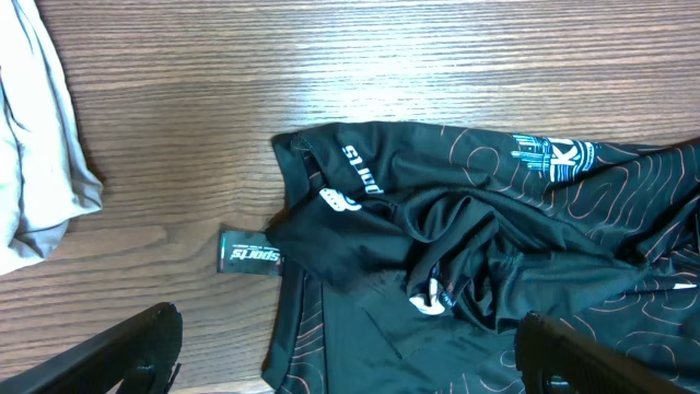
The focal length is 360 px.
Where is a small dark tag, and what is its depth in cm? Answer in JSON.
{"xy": [248, 256], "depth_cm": 24.5}
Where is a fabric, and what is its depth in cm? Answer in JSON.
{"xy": [543, 223], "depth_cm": 25.8}
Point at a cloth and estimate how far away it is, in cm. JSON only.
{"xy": [49, 185], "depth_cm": 18.9}
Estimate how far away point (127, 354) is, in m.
0.073
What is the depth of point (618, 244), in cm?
28.1
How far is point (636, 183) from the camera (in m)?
0.269
